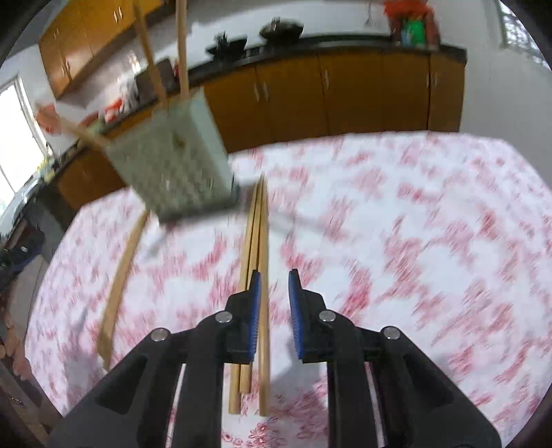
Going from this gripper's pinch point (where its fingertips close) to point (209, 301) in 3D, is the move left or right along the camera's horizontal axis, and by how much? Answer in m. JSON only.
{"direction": "left", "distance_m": 0.062}

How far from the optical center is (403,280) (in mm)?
152

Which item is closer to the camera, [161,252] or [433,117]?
[161,252]

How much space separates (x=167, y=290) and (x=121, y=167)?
0.505ft

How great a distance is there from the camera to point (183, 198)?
246 mm

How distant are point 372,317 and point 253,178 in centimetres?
23.5

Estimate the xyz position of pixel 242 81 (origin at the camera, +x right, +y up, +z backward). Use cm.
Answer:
(-19.3, 86.2, -105.6)

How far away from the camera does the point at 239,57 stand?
107.7 cm

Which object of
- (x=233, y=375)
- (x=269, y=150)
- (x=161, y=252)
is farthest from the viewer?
(x=269, y=150)

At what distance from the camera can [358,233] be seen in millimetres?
198

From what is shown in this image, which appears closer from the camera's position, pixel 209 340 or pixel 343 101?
pixel 209 340

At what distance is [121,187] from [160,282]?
78.45 inches

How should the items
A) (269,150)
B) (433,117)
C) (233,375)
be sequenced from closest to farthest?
1. (233,375)
2. (269,150)
3. (433,117)

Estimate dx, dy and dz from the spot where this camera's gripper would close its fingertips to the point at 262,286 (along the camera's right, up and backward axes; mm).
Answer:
(-12, -18, -53)

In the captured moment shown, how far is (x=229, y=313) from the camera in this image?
79mm

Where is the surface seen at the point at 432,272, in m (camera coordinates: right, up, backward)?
(0.140, -0.042, -0.147)

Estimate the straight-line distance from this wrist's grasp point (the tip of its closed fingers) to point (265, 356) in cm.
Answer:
6.5

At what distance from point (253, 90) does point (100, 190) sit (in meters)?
1.495

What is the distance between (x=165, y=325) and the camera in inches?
6.79

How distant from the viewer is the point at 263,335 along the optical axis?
0.151 metres

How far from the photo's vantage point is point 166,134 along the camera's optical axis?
17.7cm

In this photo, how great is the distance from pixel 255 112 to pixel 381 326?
1.351 metres

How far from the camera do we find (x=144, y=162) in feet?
0.647

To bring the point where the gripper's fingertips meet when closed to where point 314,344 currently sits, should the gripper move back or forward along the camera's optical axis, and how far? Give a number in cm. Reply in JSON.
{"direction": "back", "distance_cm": 6.2}

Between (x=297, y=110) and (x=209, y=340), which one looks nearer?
(x=209, y=340)

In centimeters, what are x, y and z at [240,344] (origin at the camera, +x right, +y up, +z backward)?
(-1.2, -4.3, -6.7)

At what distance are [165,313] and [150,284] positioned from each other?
0.049m
